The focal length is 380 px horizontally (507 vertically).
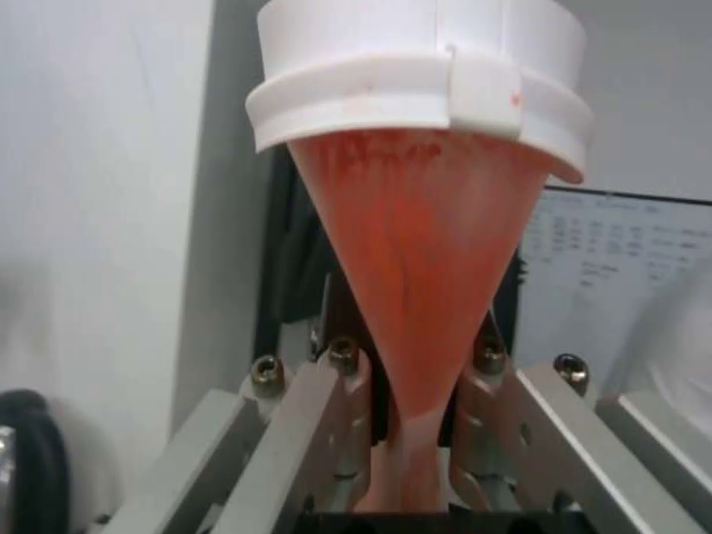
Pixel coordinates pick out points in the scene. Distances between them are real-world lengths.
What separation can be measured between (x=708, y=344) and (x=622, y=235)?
1.558 m

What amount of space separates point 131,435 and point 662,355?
104.5cm

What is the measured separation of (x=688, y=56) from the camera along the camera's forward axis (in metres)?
2.166

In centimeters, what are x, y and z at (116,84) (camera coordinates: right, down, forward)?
(-42.7, -24.4, 67.4)

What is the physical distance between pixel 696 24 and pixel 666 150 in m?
0.578

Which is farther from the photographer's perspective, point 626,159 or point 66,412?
point 626,159

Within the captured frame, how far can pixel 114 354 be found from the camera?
2.228 ft

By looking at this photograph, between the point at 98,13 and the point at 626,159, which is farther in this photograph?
the point at 626,159

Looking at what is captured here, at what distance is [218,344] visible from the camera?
77.2cm

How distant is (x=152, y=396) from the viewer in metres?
0.658

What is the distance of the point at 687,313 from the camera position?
2.442 feet

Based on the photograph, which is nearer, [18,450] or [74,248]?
[18,450]

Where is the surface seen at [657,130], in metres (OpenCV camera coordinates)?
(1.798, -0.611, 2.191)

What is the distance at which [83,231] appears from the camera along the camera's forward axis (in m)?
0.696

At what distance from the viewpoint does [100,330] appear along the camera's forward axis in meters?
0.687

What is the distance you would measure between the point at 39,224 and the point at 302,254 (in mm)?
559

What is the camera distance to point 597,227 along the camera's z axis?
206.8 cm
